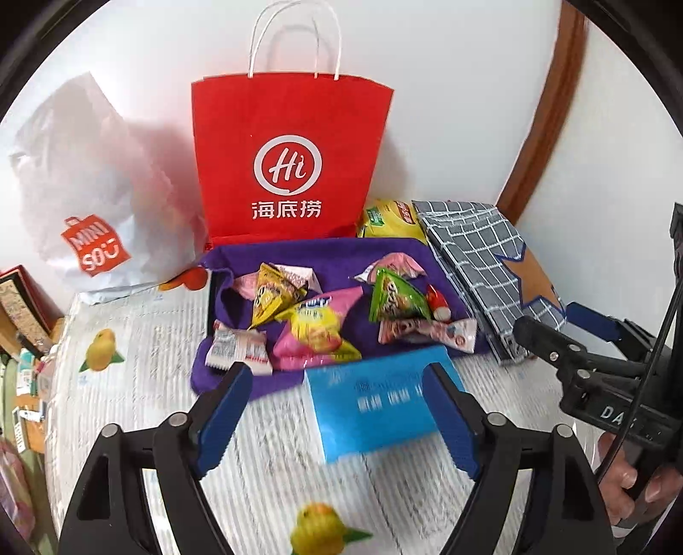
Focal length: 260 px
Looking at this photo, what's the depth of the grey checked fabric bag located at (470, 248)?
Answer: Approximately 0.450 m
From the blue box located at (376, 401), how far is the yellow chip bag located at (389, 218)?
Answer: Approximately 0.327 m
Does the yellow chip bag located at (389, 218) sit beyond the 0.6 m mark from the camera?
Answer: No
farther from camera: the green triangular packet located at (397, 299) or the blue box located at (376, 401)?
Answer: The green triangular packet
Which object, the red paper bag located at (290, 128) or the purple cloth located at (320, 252), has more distance to the camera?
Answer: The purple cloth
Tell me the distance from the camera to the spot at (538, 235).
Answer: Approximately 0.519 m
Which has the larger depth value, the spot at (445, 169) or the spot at (385, 513)?
Answer: The spot at (445, 169)
Estimate the real-world distance between the purple cloth located at (320, 252) and the spot at (412, 473).
Answer: Approximately 0.322 m
